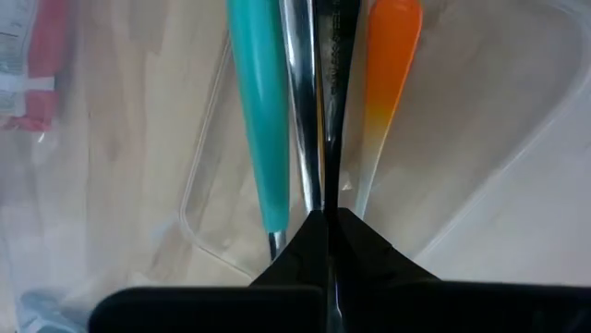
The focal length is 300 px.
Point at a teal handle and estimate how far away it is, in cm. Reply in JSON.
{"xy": [253, 14], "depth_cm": 8.5}
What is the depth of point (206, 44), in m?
0.128
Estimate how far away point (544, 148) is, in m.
0.106
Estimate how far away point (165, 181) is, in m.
0.172
